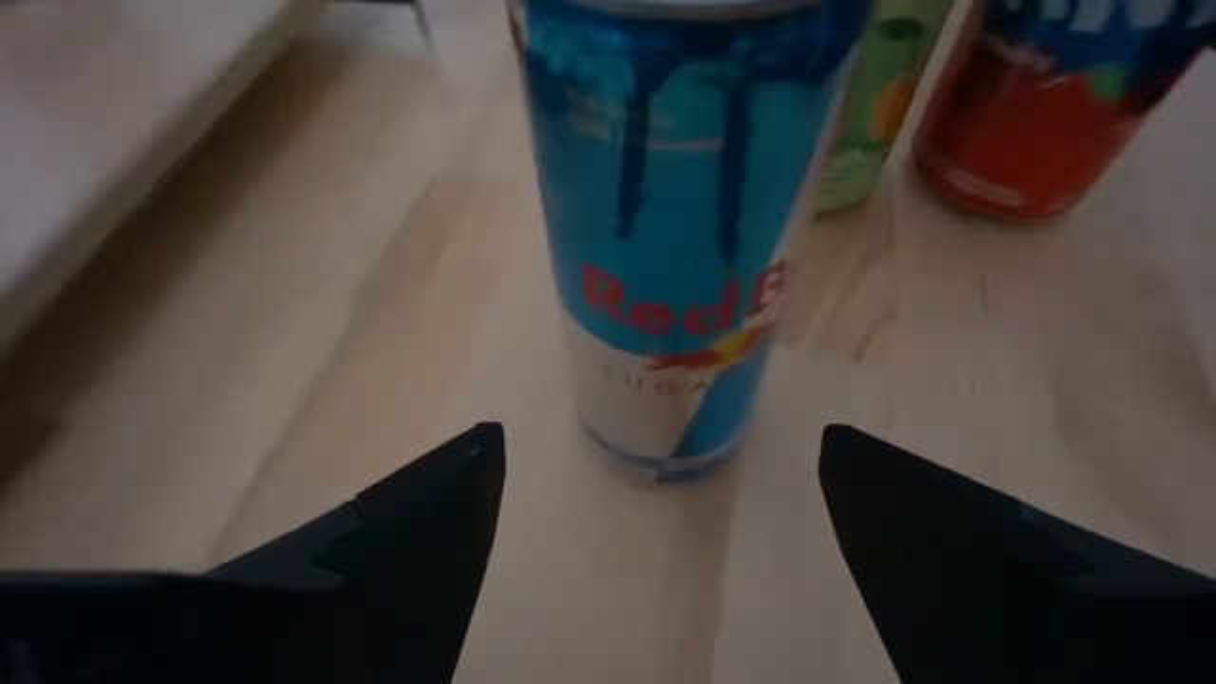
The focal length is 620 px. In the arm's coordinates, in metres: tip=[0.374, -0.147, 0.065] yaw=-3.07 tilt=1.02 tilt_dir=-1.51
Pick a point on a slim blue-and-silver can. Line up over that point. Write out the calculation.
Slim blue-and-silver can: pixel (681, 88)
Going straight down, the gripper lands at: (649, 577)
Error right in the image ≈ -0.003 m
Error up in the image ≈ 0.019 m
Image right, in the arm's axes = (cos(yaw), sin(yaw)) = (cos(-3.07), sin(-3.07)) = (-0.997, -0.072)
Image up, in the arm's axes = (-sin(yaw), cos(yaw)) = (0.072, -0.997)
Move = error right × image right + error up × image up = -0.003 × (-0.997, -0.072) + 0.019 × (0.072, -0.997) = (0.004, -0.019) m
Goal = tip + move = (0.374, -0.147) + (0.004, -0.019) = (0.378, -0.166) m
Distance to move = √(0.004² + (-0.019)²) = 0.019 m
Lined up before the move (within 0.02 m)? 0.019 < 0.02, so yes
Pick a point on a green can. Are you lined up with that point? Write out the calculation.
Green can: pixel (867, 120)
Going straight down, the gripper lands at: (649, 577)
Error right in the image ≈ 0.071 m
Error up in the image ≈ 0.126 m
Image right, in the arm's axes = (cos(yaw), sin(yaw)) = (cos(-3.07), sin(-3.07)) = (-0.997, -0.072)
Image up, in the arm's axes = (-sin(yaw), cos(yaw)) = (0.072, -0.997)
Move = error right × image right + error up × image up = 0.071 × (-0.997, -0.072) + 0.126 × (0.072, -0.997) = (-0.062, -0.131) m
Goal = tip + move = (0.374, -0.147) + (-0.062, -0.131) = (0.312, -0.278) m
Distance to move = √((-0.062)² + (-0.131)²) = 0.145 m
Lined up (within 0.02 m)? 0.145 ≥ 0.02, so no
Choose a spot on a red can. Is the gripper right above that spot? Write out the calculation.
Red can: pixel (1066, 67)
Going straight down, the gripper lands at: (649, 577)
Error right in the image ≈ 0.122 m
Error up in the image ≈ 0.122 m
Image right, in the arm's axes = (cos(yaw), sin(yaw)) = (cos(-3.07), sin(-3.07)) = (-0.997, -0.072)
Image up, in the arm's axes = (-sin(yaw), cos(yaw)) = (0.072, -0.997)
Move = error right × image right + error up × image up = 0.122 × (-0.997, -0.072) + 0.122 × (0.072, -0.997) = (-0.113, -0.130) m
Goal = tip + move = (0.374, -0.147) + (-0.113, -0.130) = (0.261, -0.277) m
Distance to move = √((-0.113)² + (-0.130)²) = 0.172 m
Lined up (within 0.02 m)? 0.172 ≥ 0.02, so no
